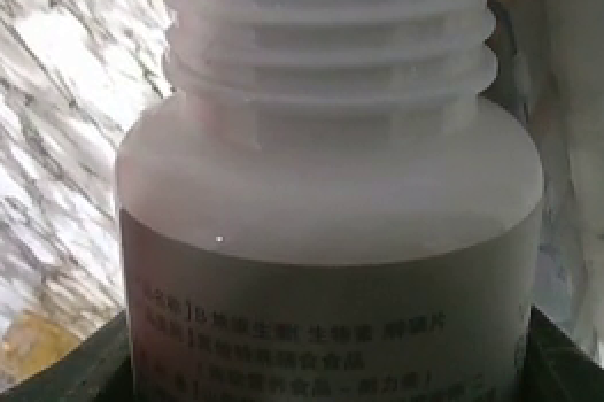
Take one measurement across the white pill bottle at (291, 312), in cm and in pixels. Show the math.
Physical size ≈ 4.5 cm
Opposite edges: (129, 312), (529, 312)
Size in pixels = 529 - 129 = 400 px
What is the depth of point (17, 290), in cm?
48.9
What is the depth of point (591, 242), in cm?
19.1
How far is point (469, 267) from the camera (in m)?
0.092
